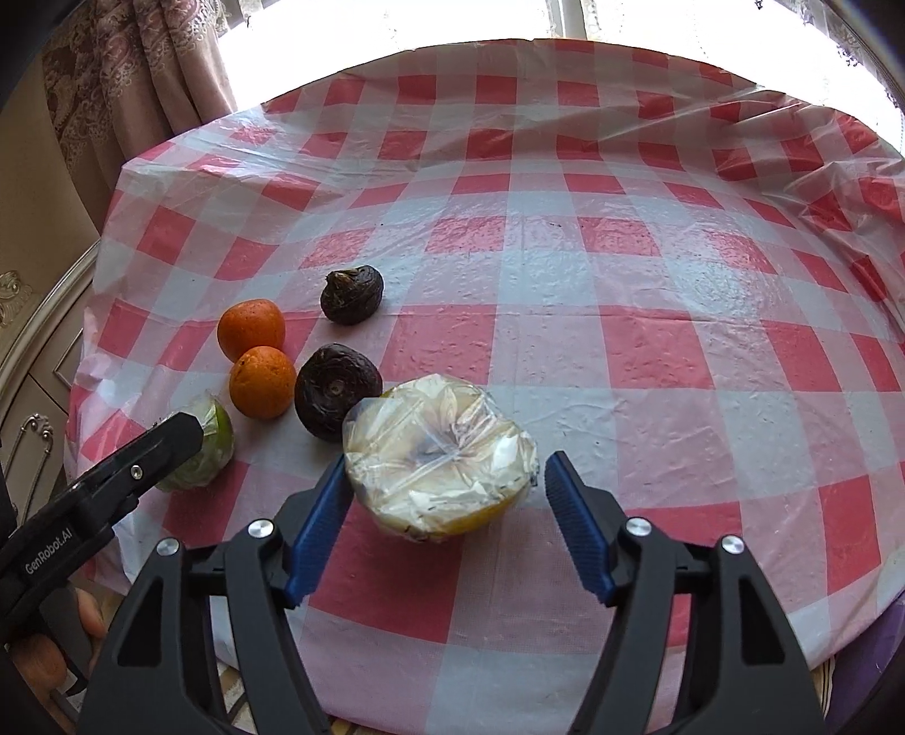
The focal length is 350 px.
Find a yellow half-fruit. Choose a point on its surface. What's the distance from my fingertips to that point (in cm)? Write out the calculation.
Where the fingertips would meet: at (454, 468), depth ≈ 12.9 cm
Yellow half-fruit: at (439, 458), depth ≈ 10.5 cm
Ahead = object depth - fingertip depth = 10.5 - 12.9 = -2.4 cm
Right of the fingertips ≈ -0.5 cm
Down from the fingertips ≈ -1.0 cm
Total distance = √(ahead² + right² + down²) = √((-2.4)² + (-0.5)² + (-1.0)²) = 2.6 cm
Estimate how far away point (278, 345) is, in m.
0.186
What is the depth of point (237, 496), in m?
0.142
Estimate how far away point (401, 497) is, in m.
0.097
